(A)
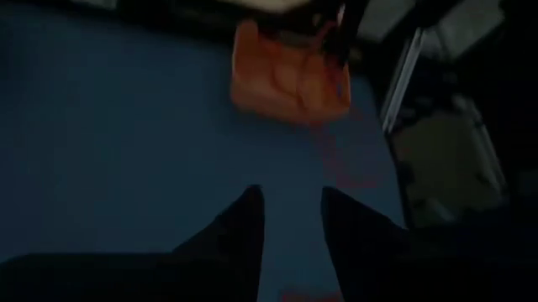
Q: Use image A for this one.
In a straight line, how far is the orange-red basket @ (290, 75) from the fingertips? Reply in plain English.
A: Straight-line range from the fingertips to the orange-red basket @ (290, 75): 320 millimeters.
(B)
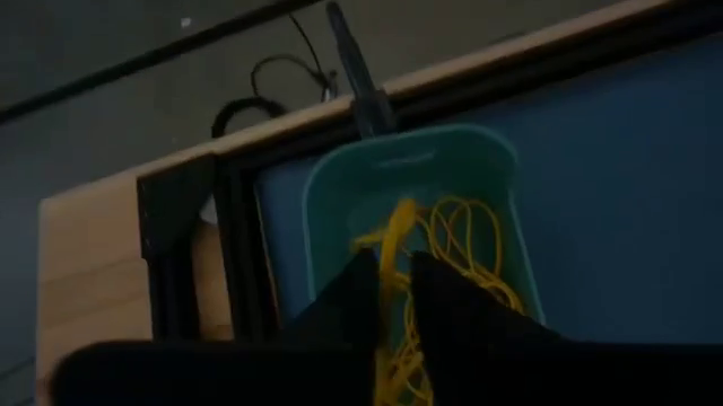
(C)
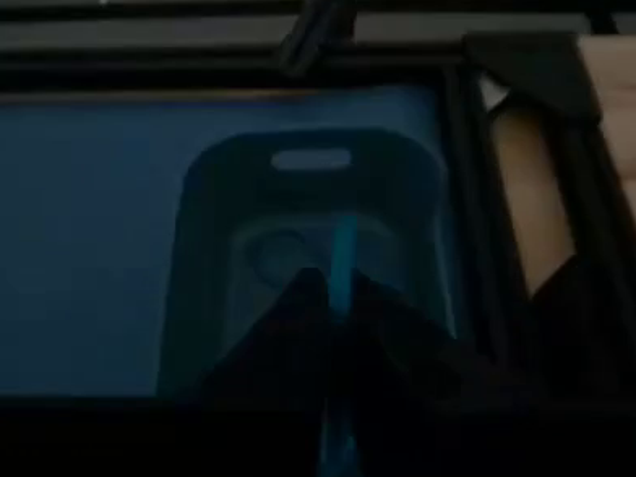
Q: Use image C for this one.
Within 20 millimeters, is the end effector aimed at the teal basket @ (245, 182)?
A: no
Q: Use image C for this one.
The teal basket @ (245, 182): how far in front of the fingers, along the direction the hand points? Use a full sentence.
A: The forward distance from the fingertips along the gripper's axis to the teal basket @ (245, 182) is 132 millimeters.
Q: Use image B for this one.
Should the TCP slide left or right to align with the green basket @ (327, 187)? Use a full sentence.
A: The lateral correction needed for the green basket @ (327, 187) is to the left.
